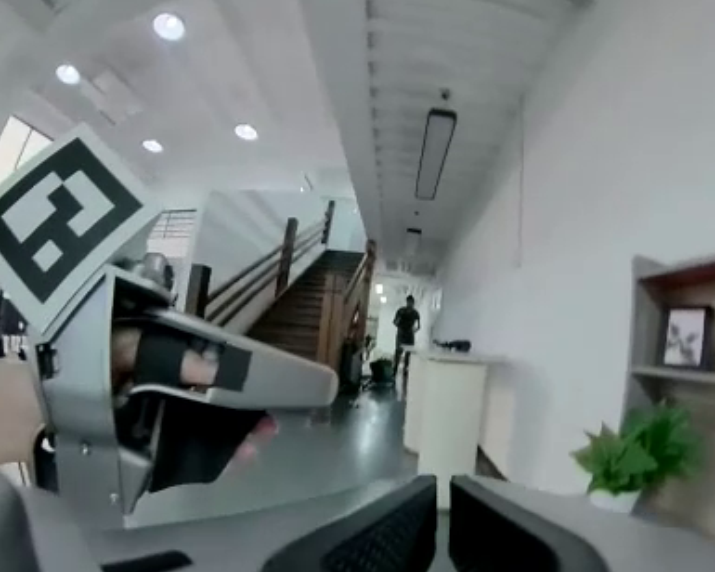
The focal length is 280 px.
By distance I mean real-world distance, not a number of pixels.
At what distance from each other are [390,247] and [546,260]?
14.098 ft

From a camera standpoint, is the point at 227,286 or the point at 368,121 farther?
the point at 227,286

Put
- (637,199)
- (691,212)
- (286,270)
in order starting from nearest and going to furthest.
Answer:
(691,212), (637,199), (286,270)

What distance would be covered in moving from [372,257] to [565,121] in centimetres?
374.1

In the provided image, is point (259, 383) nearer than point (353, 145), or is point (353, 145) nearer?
point (259, 383)

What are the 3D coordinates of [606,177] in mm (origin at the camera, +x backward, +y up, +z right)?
(-730, 439, 832)

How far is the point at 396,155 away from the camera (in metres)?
2.759

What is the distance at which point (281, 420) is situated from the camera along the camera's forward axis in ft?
7.559

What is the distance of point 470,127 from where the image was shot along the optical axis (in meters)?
2.134

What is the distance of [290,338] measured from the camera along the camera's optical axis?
359.8 centimetres

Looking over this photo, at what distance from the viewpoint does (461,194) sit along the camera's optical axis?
313.7 cm

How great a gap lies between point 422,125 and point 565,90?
134.0 cm

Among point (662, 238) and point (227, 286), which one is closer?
point (662, 238)

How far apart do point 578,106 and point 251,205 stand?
365.3 cm

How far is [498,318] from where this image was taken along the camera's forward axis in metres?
1.693

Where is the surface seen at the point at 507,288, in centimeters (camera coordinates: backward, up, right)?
(-159.0, 0.8, 92.9)

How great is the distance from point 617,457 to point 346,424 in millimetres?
2323

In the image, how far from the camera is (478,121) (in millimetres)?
2046

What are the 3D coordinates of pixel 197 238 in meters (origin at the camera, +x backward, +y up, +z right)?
(-2.798, 0.491, -1.577)

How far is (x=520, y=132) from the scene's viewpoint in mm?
1667

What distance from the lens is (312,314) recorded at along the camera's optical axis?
4120 mm

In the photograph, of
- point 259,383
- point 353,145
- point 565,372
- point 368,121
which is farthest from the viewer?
point 353,145

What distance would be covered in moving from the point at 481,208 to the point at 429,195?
53.6 cm
